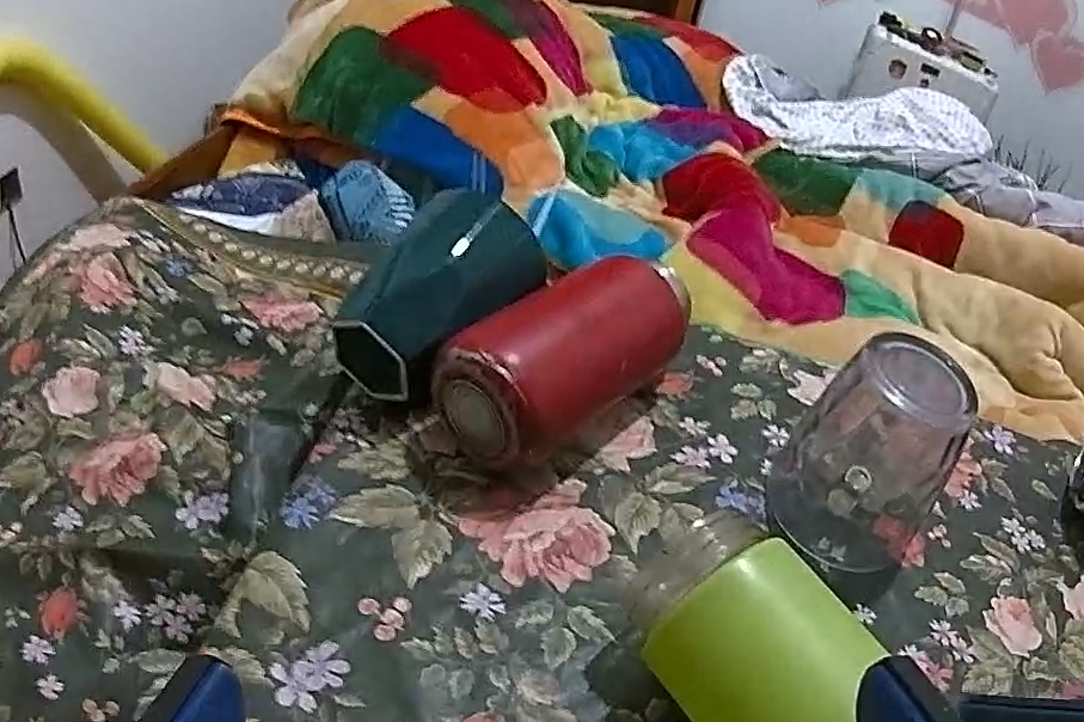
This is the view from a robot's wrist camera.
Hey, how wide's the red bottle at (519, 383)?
0.055m.
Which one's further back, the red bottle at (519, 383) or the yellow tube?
The yellow tube.
